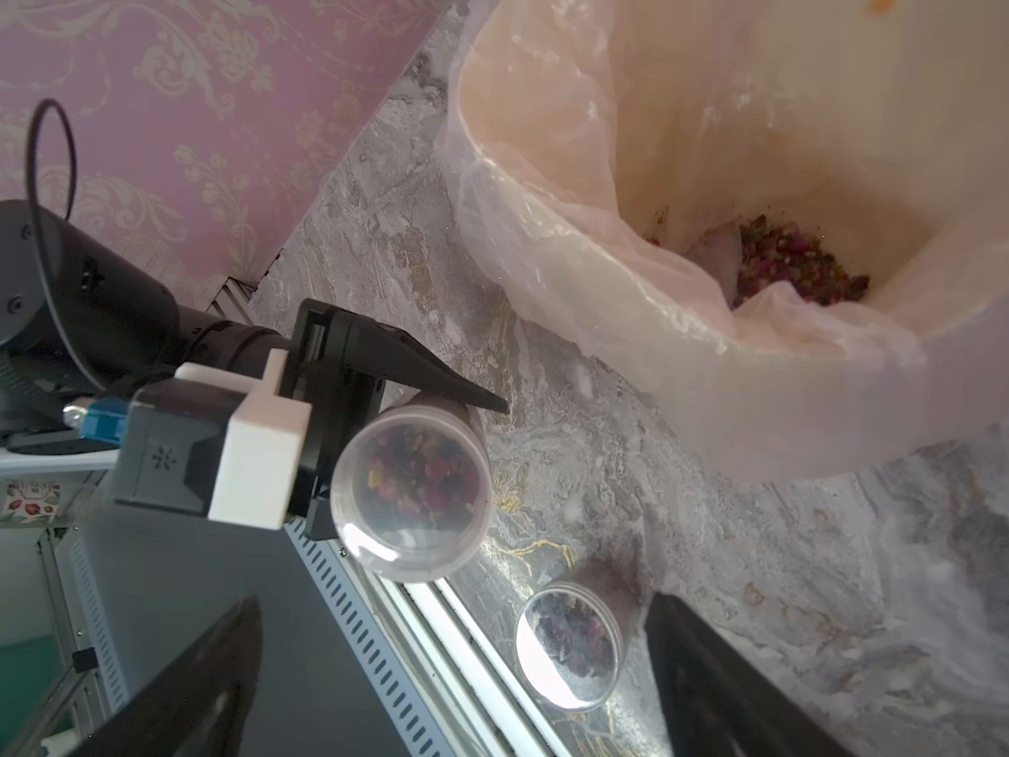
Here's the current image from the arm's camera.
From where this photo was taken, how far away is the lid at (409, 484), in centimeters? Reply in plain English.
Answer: The lid at (409, 484) is at a depth of 16.1 centimeters.
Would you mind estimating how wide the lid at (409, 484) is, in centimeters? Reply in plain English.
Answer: In reality, the lid at (409, 484) is 5.9 centimeters wide.
